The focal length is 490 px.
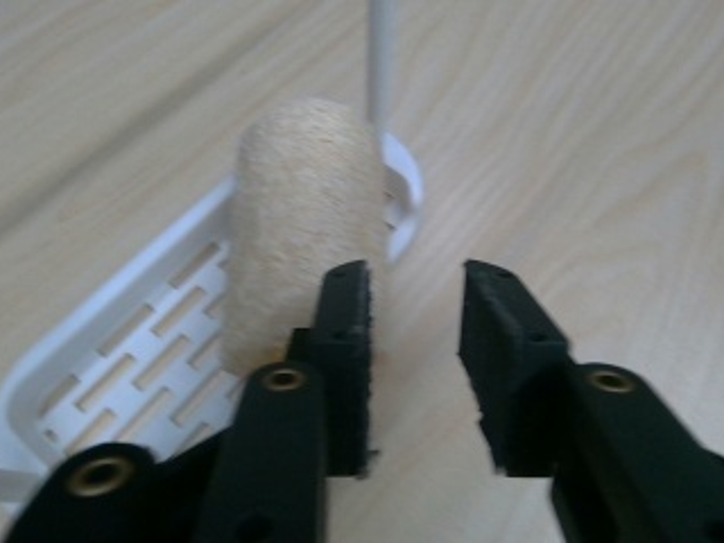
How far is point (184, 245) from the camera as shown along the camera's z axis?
0.572 ft

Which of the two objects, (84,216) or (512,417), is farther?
(84,216)

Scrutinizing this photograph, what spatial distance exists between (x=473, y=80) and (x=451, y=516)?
18.4cm

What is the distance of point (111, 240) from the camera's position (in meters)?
0.187

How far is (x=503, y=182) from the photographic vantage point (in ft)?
0.666

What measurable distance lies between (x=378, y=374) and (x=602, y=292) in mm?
90

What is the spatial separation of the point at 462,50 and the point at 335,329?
203mm

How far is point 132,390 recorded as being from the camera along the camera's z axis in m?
0.161

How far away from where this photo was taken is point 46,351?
0.152 m

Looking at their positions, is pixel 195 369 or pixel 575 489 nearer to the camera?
pixel 575 489

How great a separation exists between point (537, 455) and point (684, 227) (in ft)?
0.532

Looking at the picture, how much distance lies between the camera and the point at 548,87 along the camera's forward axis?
22.8cm

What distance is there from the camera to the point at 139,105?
0.710 ft

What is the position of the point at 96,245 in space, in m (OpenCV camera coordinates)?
(-0.100, -0.010, 0.186)

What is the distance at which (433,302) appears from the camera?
0.585ft

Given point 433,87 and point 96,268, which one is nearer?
point 96,268

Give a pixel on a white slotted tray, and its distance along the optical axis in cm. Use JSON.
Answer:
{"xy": [130, 363], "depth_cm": 16.4}

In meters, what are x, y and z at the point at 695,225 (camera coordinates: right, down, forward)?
(0.136, -0.019, 0.196)
